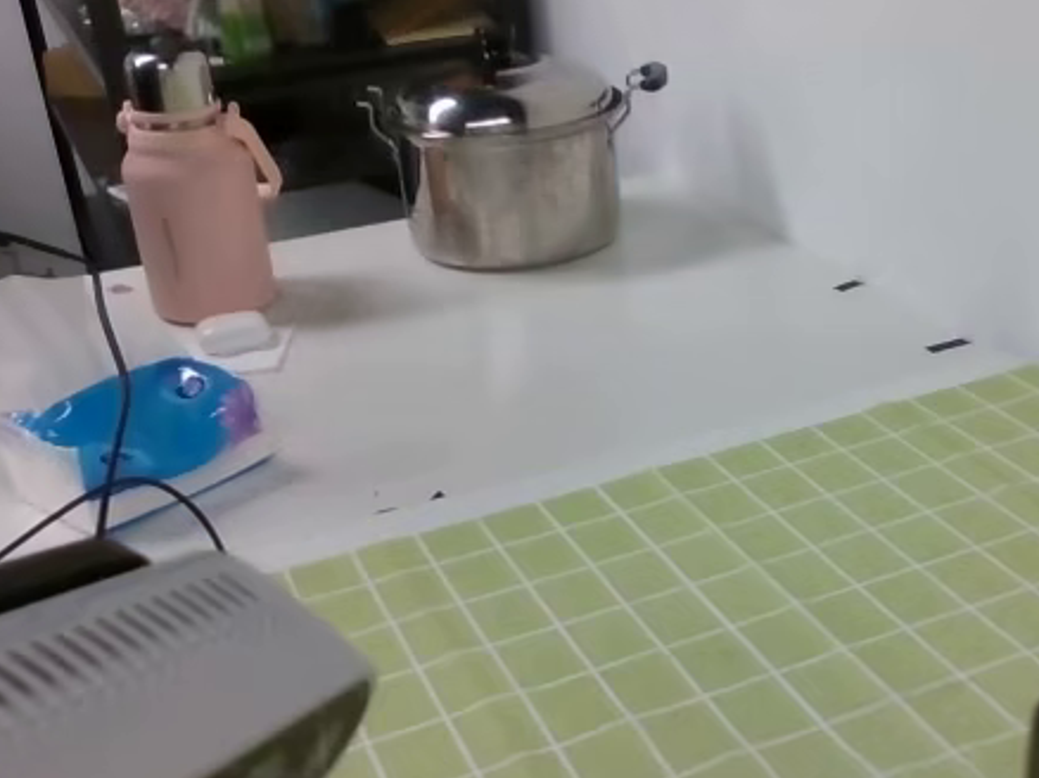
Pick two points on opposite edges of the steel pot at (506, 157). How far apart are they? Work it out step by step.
Actual span ≈ 17.5 cm
Opposite edges: (510, 67), (545, 263)
Span in pixels = √((545 - 510)² + (263 - 67)²) = 199 px
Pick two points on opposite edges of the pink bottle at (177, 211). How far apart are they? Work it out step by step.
Actual span ≈ 10.3 cm
Opposite edges: (131, 214), (261, 208)
Span in pixels = √((261 - 131)² + (214 - 208)²) = 130 px
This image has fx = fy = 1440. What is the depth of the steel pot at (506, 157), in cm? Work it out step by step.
Depth = focal length · actual span / span in pixels = 1440 · 17.5 / 199 = 126.6 cm
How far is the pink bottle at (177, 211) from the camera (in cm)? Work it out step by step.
Depth = focal length · actual span / span in pixels = 1440 · 10.3 / 130 = 114.1 cm
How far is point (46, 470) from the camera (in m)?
0.912
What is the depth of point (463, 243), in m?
1.287
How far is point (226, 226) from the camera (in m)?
1.197
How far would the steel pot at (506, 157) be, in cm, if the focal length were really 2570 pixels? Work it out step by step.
Depth = focal length · actual span / span in pixels = 2570 · 17.5 / 199 = 226.0 cm
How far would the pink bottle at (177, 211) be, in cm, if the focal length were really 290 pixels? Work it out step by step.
Depth = focal length · actual span / span in pixels = 290 · 10.3 / 130 = 23.0 cm
